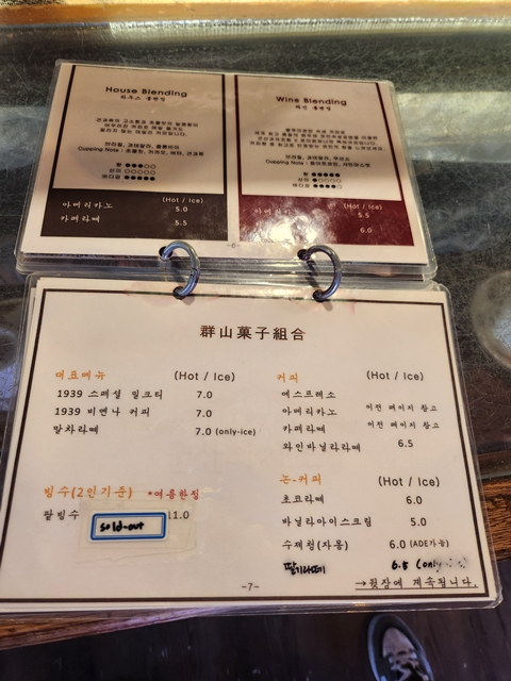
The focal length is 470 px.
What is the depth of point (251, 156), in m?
0.270
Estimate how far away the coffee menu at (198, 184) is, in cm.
27.5
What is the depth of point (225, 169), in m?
0.270
